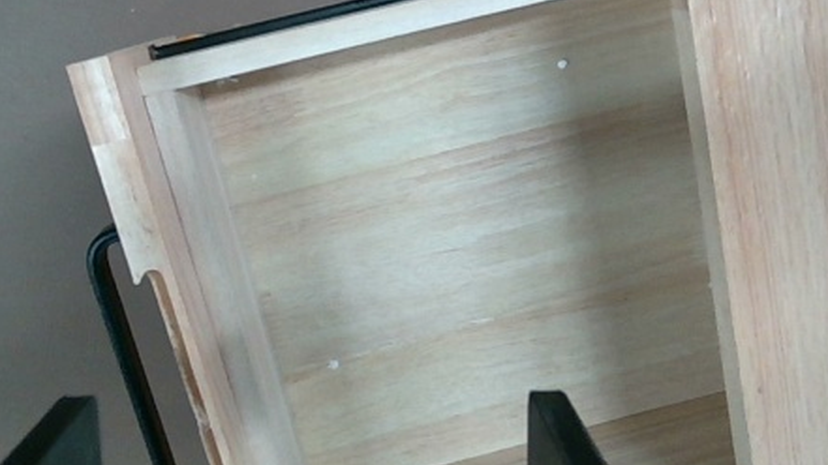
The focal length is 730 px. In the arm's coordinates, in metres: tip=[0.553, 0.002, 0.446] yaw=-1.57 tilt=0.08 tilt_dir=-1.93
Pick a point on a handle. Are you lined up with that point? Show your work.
Handle: at (132, 374)
Where the gripper would land: (304, 153)
Gap right in the image ≈ -0.086 m
Gap up in the image ≈ -0.096 m
Image right, in the arm's axes = (cos(yaw), sin(yaw)) = (cos(-1.57), sin(-1.57)) = (0.001, -1.000)
Image up, in the arm's axes = (-sin(yaw), cos(yaw)) = (1.000, 0.001)
Move = gap right × image right + gap up × image up = -0.086 × (0.001, -1.000) + (-0.096) × (1.000, 0.001) = (-0.096, 0.086) m
Target = tip + move = (0.553, 0.002) + (-0.096, 0.086) = (0.457, 0.088) m
Length of the move = √((-0.096)² + 0.086²) = 0.129 m
Lined up (within 0.02 m)? 0.129 ≥ 0.02, so no
